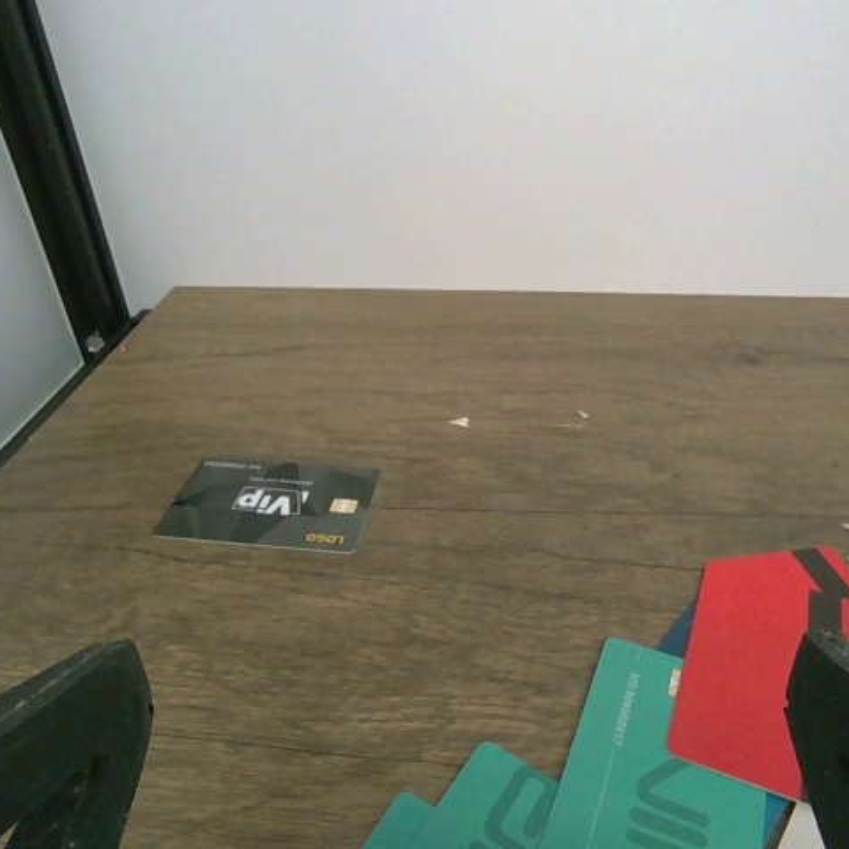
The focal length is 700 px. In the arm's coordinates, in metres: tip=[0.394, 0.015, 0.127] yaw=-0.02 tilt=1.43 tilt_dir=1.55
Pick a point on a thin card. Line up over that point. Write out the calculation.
Thin card: at (627, 795)
Going straight down, the gripper lands: below the picture
Gap right in the picture ≈ 0.047 m
Gap up in the picture ≈ 0.046 m
Picture right, in the arm's axes = (cos(yaw), sin(yaw)) = (cos(-0.02), sin(-0.02)) = (1.000, -0.020)
Picture up, in the arm's axes = (-sin(yaw), cos(yaw)) = (0.020, 1.000)
Move = gap right × picture right + gap up × picture up = 0.047 × (1.000, -0.020) + 0.046 × (0.020, 1.000) = (0.048, 0.045) m
Target = tip + move = (0.394, 0.015) + (0.048, 0.045) = (0.442, 0.060) m
Length of the move = √(0.048² + 0.045²) = 0.066 m
Lined up already (within 0.02 m)? 0.066 ≥ 0.02, so no
